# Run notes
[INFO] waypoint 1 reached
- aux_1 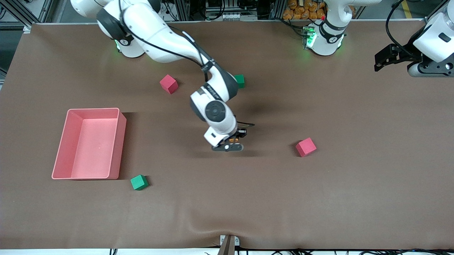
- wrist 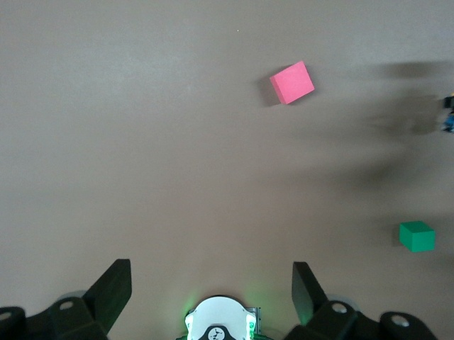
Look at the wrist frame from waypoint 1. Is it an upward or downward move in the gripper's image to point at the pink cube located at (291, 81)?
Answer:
Looks like up.
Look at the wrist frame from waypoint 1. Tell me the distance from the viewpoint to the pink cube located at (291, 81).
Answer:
About 51.5 centimeters.
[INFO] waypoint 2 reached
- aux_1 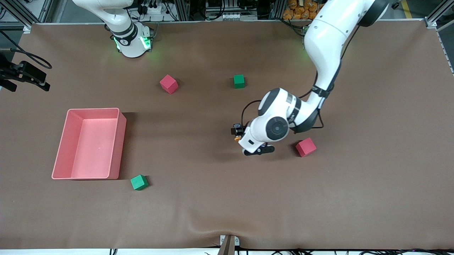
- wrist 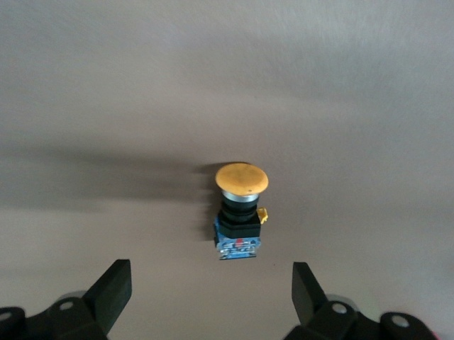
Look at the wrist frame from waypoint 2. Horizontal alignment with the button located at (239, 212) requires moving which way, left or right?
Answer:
right
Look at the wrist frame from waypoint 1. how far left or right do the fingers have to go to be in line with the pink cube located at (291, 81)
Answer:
It comes to 12.7 centimeters right.
